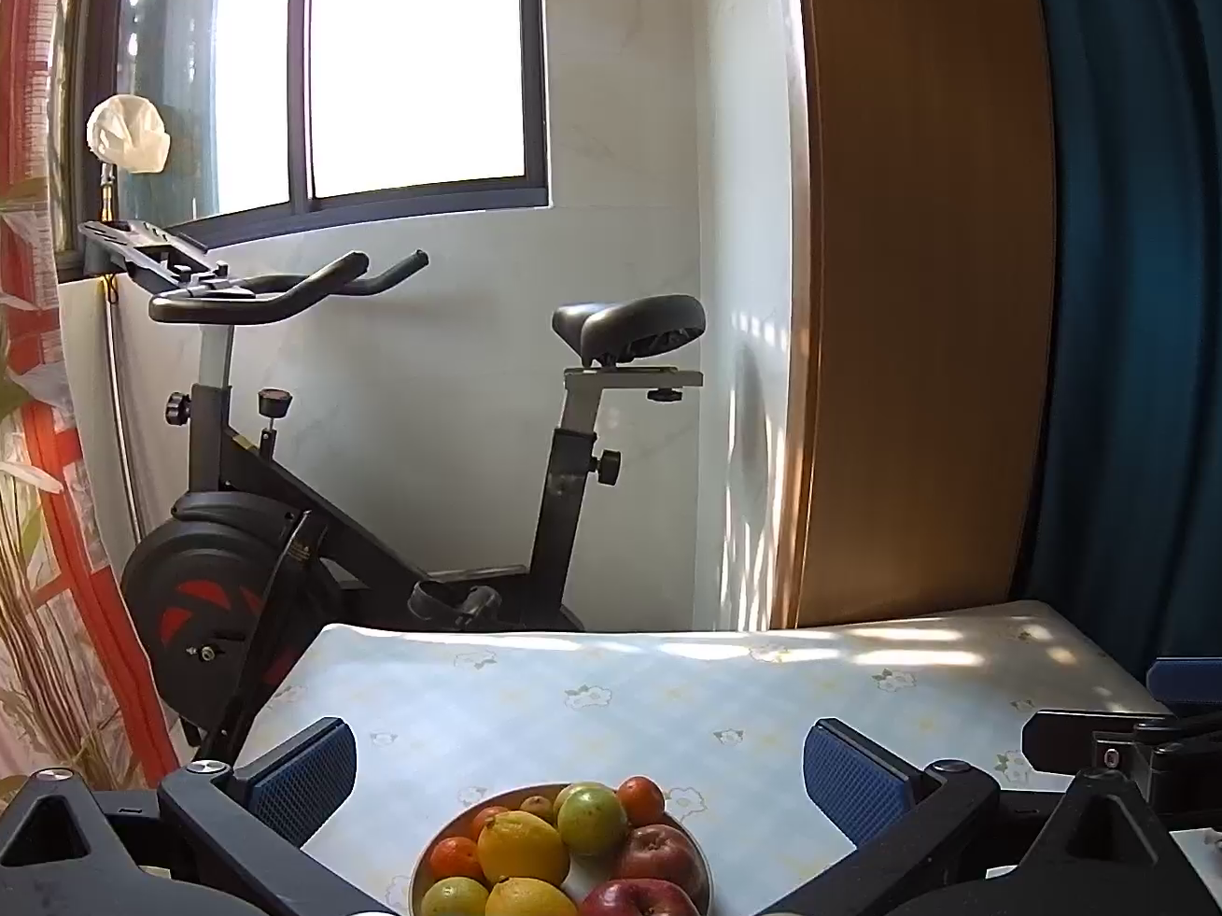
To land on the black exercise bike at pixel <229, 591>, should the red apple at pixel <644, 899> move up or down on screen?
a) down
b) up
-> b) up
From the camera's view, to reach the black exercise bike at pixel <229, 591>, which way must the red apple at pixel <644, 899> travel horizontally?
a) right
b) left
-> b) left
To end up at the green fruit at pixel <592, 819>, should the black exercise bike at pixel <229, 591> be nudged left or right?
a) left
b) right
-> b) right
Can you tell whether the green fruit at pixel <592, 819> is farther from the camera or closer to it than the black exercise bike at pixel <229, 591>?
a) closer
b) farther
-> a) closer
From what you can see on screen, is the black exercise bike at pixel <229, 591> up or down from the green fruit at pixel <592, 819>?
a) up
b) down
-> a) up
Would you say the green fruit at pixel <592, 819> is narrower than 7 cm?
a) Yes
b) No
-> a) Yes
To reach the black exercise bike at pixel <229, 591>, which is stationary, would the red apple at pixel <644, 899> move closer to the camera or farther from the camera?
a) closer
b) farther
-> b) farther
